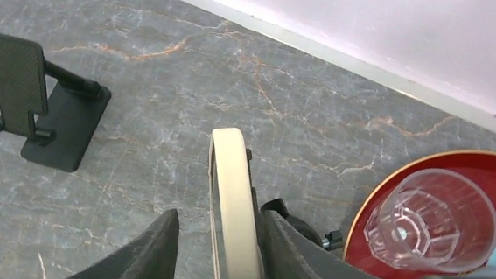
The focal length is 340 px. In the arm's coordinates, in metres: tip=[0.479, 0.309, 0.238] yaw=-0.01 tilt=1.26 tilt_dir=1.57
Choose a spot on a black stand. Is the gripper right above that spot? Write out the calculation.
Black stand: pixel (14, 66)
Where the gripper would land: (221, 219)
Offset right in the picture ≈ -0.188 m
Offset up in the picture ≈ 0.165 m
Picture right, in the arm's axes = (cos(yaw), sin(yaw)) = (cos(-0.01), sin(-0.01)) = (1.000, -0.010)
Picture up, in the arm's axes = (-sin(yaw), cos(yaw)) = (0.010, 1.000)
Move = offset right × picture right + offset up × picture up = -0.188 × (1.000, -0.010) + 0.165 × (0.010, 1.000) = (-0.186, 0.167) m
New position = tip + move = (0.479, 0.309) + (-0.186, 0.167) = (0.293, 0.476) m
Length of the move = √((-0.186)² + 0.167²) = 0.250 m
Lined up (within 0.02 m)? 0.250 ≥ 0.02, so no
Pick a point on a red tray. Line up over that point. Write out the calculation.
Red tray: pixel (485, 167)
Where the gripper would land: (221, 219)
Offset right in the picture ≈ 0.282 m
Offset up in the picture ≈ 0.107 m
Picture right, in the arm's axes = (cos(yaw), sin(yaw)) = (cos(-0.01), sin(-0.01)) = (1.000, -0.010)
Picture up, in the arm's axes = (-sin(yaw), cos(yaw)) = (0.010, 1.000)
Move = offset right × picture right + offset up × picture up = 0.282 × (1.000, -0.010) + 0.107 × (0.010, 1.000) = (0.283, 0.104) m
New position = tip + move = (0.479, 0.309) + (0.283, 0.104) = (0.762, 0.413) m
Length of the move = √(0.283² + 0.104²) = 0.302 m
Lined up already (within 0.02 m)? 0.302 ≥ 0.02, so no
